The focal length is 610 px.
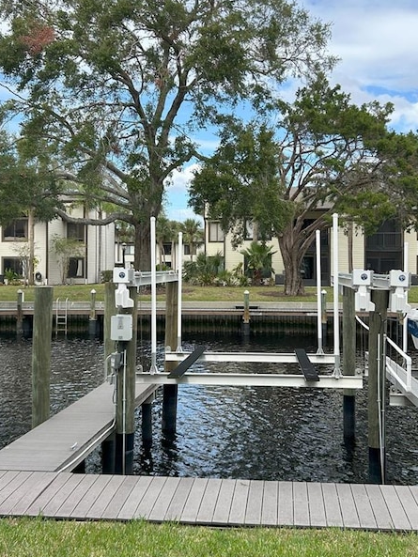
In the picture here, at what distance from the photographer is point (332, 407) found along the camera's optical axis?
38.8 feet

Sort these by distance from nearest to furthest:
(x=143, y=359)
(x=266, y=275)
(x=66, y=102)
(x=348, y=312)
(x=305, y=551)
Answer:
(x=305, y=551)
(x=348, y=312)
(x=143, y=359)
(x=66, y=102)
(x=266, y=275)

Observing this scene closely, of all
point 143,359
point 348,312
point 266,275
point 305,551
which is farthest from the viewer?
point 266,275

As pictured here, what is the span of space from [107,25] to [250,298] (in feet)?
42.0

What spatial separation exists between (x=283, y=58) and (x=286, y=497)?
22916mm

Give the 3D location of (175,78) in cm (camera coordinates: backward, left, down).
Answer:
(-2528, 142, -840)

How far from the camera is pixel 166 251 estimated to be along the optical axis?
52.9 metres

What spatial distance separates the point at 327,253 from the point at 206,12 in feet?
56.8

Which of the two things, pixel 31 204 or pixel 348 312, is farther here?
pixel 31 204

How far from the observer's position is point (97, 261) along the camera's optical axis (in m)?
39.3

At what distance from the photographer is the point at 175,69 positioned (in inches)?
961

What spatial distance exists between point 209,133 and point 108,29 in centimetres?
546

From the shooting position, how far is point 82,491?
5.28m

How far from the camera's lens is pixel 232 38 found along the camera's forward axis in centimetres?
2157

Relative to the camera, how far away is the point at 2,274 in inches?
1496

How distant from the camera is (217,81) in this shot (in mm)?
22731

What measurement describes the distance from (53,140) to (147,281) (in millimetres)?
17234

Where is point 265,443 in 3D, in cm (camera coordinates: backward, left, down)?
(-962, -89, 261)

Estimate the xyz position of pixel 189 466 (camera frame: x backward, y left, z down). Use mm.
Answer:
(-8710, 279, 2678)

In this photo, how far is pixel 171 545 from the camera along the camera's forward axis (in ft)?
13.5

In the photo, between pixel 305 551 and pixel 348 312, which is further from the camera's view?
pixel 348 312

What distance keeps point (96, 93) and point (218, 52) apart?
502cm

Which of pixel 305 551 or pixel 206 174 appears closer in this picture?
pixel 305 551
